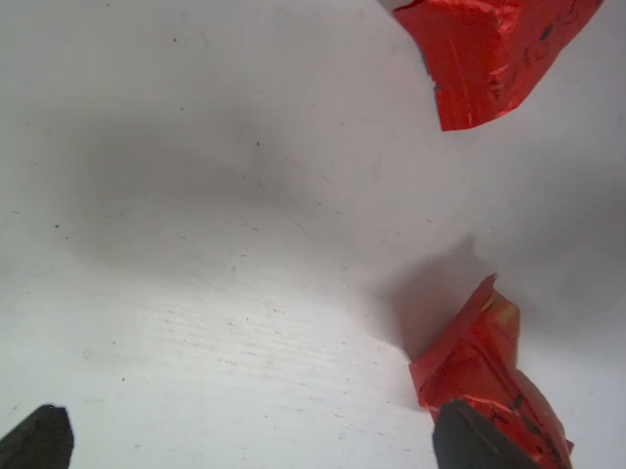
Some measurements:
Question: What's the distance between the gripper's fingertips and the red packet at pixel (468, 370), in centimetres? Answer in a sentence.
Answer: From the fingertips, the distance to the red packet at pixel (468, 370) comes to 8.5 cm.

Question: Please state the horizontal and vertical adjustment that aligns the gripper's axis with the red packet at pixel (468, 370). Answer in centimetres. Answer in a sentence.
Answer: The alignment correction needed for the red packet at pixel (468, 370) in gripper coordinates is 7.4 cm to the right and 2.3 cm down.

